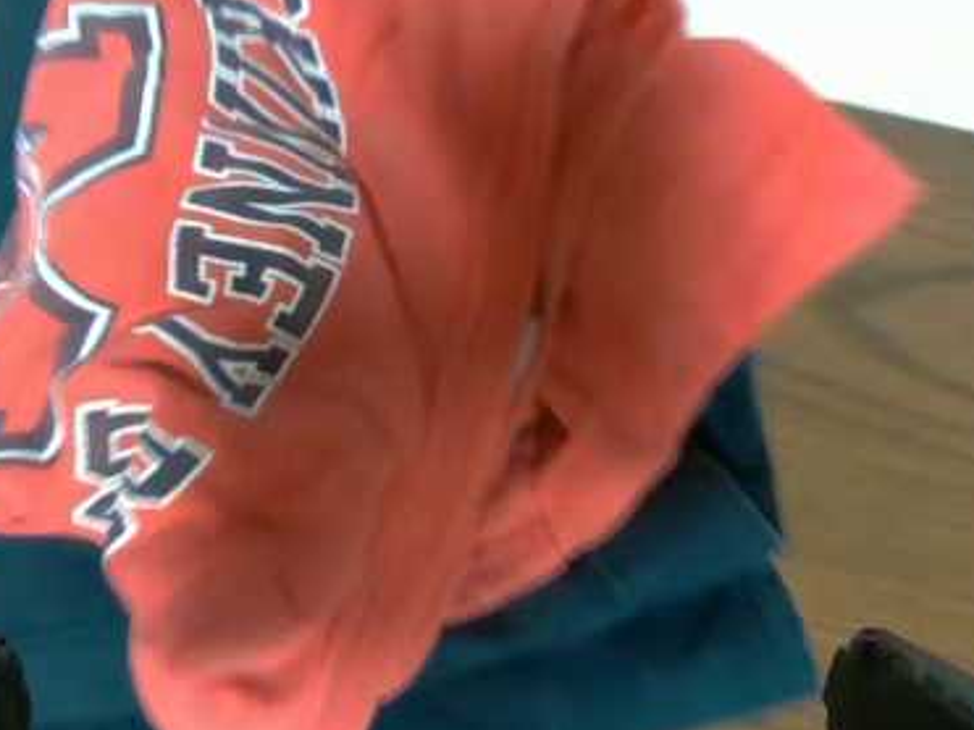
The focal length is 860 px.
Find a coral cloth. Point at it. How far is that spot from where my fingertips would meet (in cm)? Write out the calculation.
Where the fingertips would meet: at (423, 679), depth: about 9.5 cm
Coral cloth: at (392, 148), depth: about 23.7 cm
Forward = object depth - fingertip depth = 23.7 - 9.5 = 14.2 cm
Right of the fingertips: about -1.0 cm
Down from the fingertips: about -9.7 cm
Total distance = sqrt(forward^2 + right^2 + down^2) = sqrt(14.2^2 + (-1.0)^2 + (-9.7)^2) = 17.2 cm
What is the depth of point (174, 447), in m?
0.202
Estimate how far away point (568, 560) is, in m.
0.221
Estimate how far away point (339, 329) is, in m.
0.216
